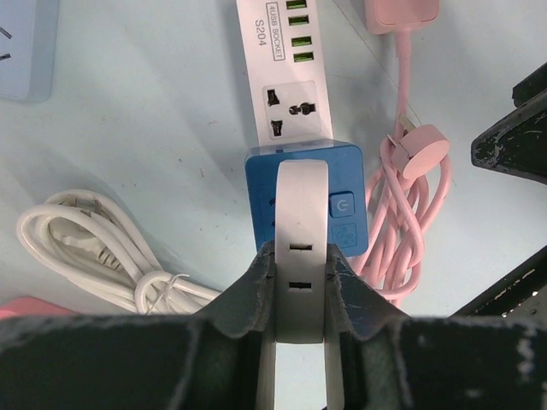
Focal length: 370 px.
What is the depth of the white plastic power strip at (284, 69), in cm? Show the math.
Actual size ≈ 4.8 cm
Edges: (248, 74), (323, 64)
Apparent size = √((323 − 248)² + (74 − 64)²) = 76 px
Distance = focal length × actual size / apparent size = 370 × 4.8 / 76 = 23.4 cm
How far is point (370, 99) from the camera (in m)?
0.272
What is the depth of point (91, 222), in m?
0.232
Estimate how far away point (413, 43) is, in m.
0.267
